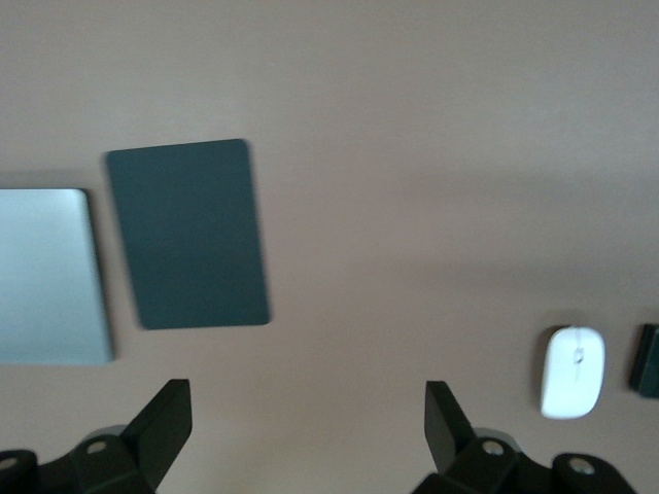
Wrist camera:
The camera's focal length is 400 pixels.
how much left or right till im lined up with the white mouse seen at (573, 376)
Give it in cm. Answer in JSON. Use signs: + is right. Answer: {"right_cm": 27.0}
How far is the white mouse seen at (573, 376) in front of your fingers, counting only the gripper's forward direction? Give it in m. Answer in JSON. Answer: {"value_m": 0.258}
